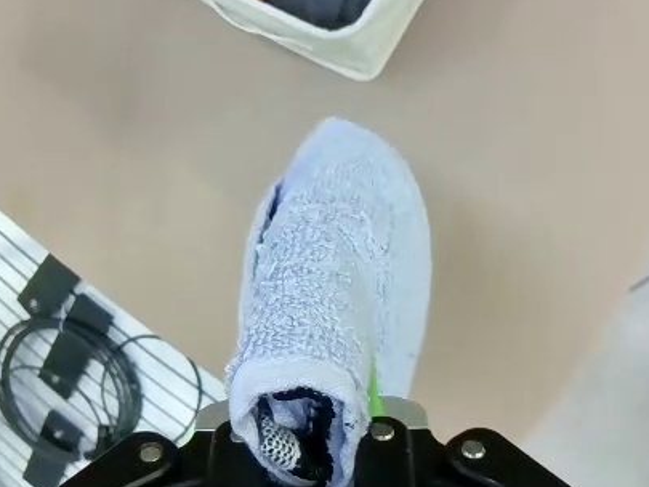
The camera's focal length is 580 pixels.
As the crow flies, the surface at 491,34 to the surface at 231,236 is 319 mm.
The distance from the camera to the surface at 569,29 is 502 mm.
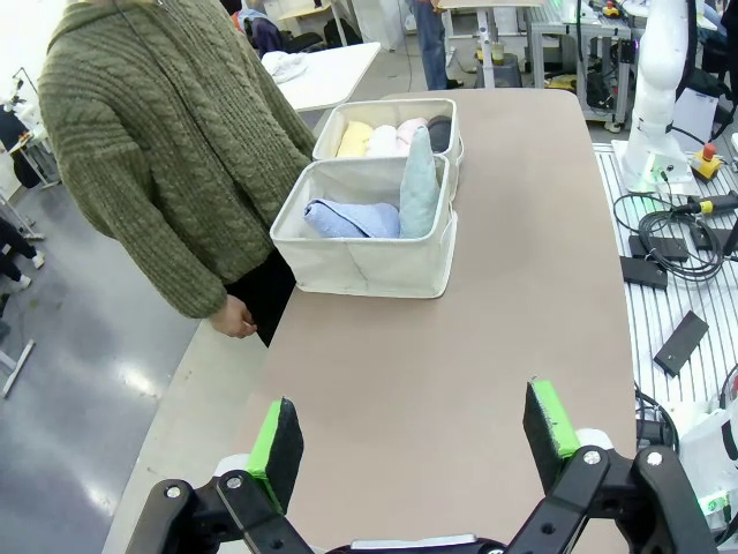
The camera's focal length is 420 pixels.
As the crow flies, the surface at 74,45 to the arm bases at 675,248 is 1215 mm.
The distance from the camera to the surface at 24,229 is 3105 mm.
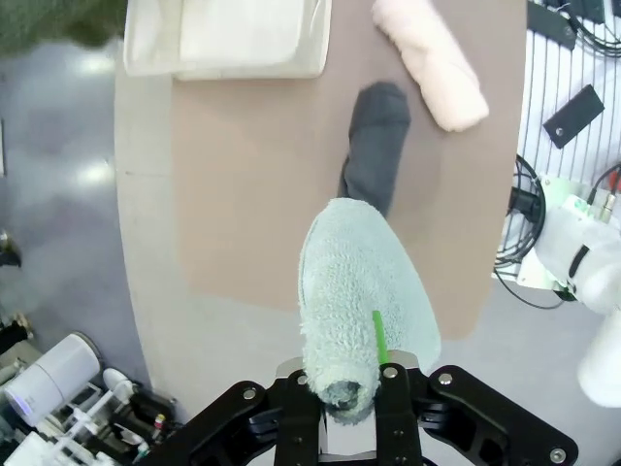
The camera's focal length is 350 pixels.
As the crow flies, the surface at 474,393 to the pale teal towel at 356,296 is 63 mm.
The distance from the camera to the pale teal towel at 356,296 is 140 mm.
